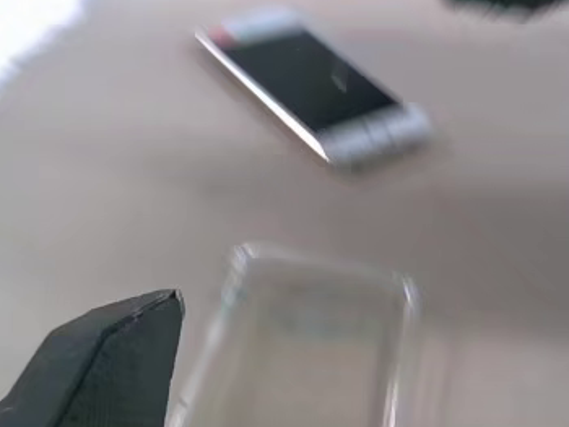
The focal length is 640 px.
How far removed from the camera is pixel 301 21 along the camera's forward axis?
0.309 m

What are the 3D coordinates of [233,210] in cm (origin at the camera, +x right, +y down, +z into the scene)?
(-1.7, -0.1, 21.9)

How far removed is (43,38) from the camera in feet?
0.962

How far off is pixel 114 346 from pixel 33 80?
220 mm

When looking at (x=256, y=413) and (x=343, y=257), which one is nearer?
(x=256, y=413)

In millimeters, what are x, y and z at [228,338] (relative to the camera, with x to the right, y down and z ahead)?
(-15, 35, 179)

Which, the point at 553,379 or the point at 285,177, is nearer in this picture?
the point at 553,379

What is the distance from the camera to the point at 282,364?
0.174m

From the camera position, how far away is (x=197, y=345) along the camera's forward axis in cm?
17.7

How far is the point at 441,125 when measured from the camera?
0.265 metres

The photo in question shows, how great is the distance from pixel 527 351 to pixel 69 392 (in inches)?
5.82

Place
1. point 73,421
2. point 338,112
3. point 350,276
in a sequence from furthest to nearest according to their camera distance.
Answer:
point 338,112 > point 350,276 > point 73,421

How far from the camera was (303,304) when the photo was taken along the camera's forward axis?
0.623 feet

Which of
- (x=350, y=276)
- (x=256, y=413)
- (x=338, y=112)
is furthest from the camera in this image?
(x=338, y=112)

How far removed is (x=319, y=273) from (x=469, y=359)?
0.173 feet

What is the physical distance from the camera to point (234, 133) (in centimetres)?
25.2

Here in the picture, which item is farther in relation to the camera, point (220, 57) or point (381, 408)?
point (220, 57)

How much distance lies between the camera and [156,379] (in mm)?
88

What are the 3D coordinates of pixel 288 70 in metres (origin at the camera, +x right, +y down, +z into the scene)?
(0.002, -0.060, 0.279)

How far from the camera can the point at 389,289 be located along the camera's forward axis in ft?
0.639

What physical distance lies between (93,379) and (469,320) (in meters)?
0.141

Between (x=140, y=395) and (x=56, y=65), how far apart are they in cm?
22.5

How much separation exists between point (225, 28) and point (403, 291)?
162mm
